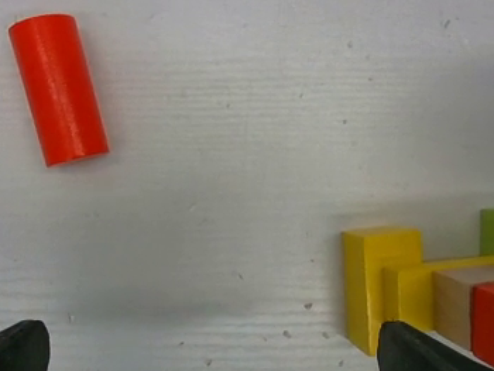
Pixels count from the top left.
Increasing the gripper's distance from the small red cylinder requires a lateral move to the right.
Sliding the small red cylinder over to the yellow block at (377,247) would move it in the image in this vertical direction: down.
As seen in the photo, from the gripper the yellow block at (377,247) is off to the right.
